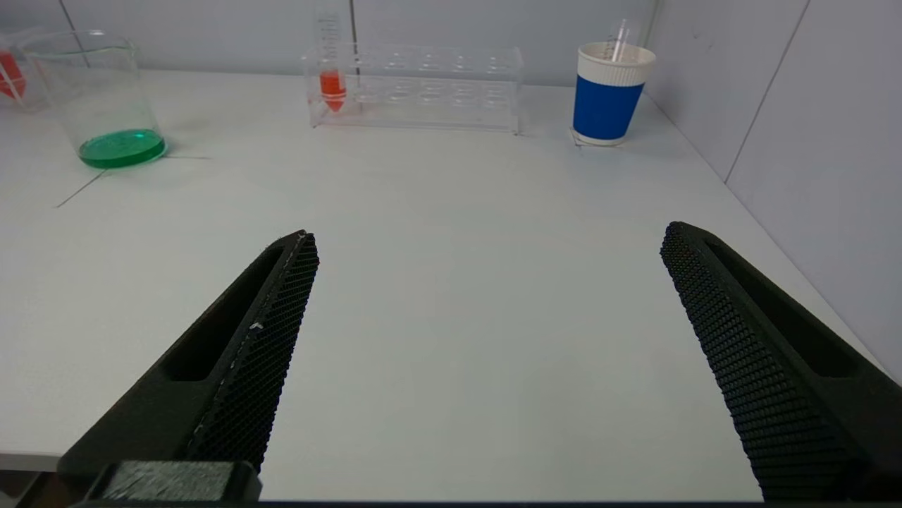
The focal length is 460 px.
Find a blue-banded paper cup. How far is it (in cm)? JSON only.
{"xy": [609, 80], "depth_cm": 45.2}
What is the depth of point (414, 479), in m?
0.212
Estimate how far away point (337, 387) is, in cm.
25.0
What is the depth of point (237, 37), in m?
0.644
